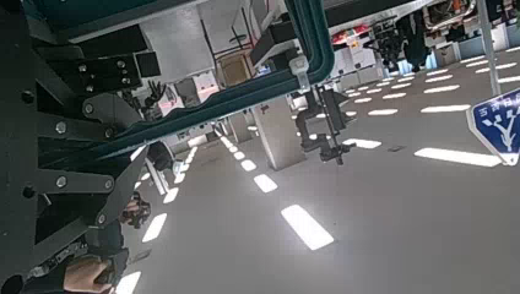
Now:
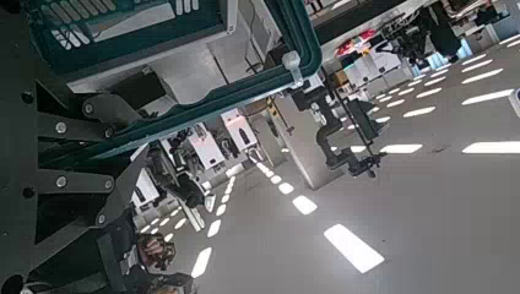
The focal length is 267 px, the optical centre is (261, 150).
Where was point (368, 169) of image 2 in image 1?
[338, 156]
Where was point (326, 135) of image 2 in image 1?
[306, 118]
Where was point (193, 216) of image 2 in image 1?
[158, 178]
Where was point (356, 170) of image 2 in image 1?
[327, 156]
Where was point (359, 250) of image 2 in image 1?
[312, 230]
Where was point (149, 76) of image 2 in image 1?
[130, 26]
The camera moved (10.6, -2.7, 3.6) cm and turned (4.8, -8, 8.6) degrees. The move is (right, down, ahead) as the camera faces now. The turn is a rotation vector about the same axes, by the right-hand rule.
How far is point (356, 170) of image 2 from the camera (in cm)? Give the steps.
Same point in image 1: (327, 156)
Lens distortion: small
Corrected for the turn = (327, 156) rotated by (-4.8, 8, -8.6) degrees = (370, 166)
Disparity in x = 370 - 356 = 14 px
Pixels from centre = 370 - 261 = 109 px
Depth = (focal length × move right - pixels from centre × move ahead) / disparity = (267 × 10.6 - 109 × 3.6) / 14 = (2830.2 - 392.4) / 14 = 2437.8 / 14 = 174.1 cm
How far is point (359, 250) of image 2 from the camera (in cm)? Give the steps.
Same point in image 1: (312, 230)
Lens distortion: small
Corrected for the turn = (312, 230) rotated by (-4.8, 8, -8.6) degrees = (368, 247)
Disparity in x = 368 - 359 = 9 px, too small to triangulate
Depth by eye ≈ 300.8 cm
